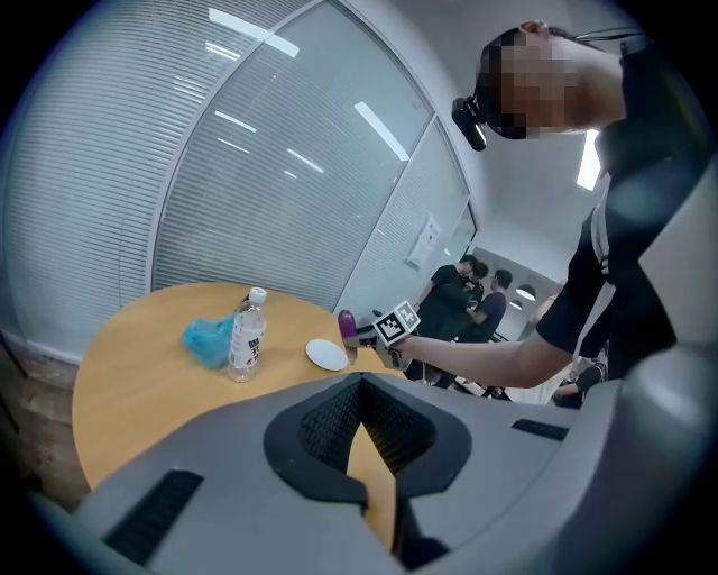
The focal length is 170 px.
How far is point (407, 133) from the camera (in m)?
0.882
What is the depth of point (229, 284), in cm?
69.3
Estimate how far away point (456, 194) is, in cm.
152.0
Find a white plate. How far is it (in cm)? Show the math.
Position in the image: (322, 352)
Endpoints: (306, 345), (346, 364)
Size in pixels = √((346 - 306)² + (364 - 345)²) = 44 px
Actual size ≈ 15.6 cm
Distance = focal length · actual size / size in pixels = 170 · 15.6 / 44 = 60.3 cm
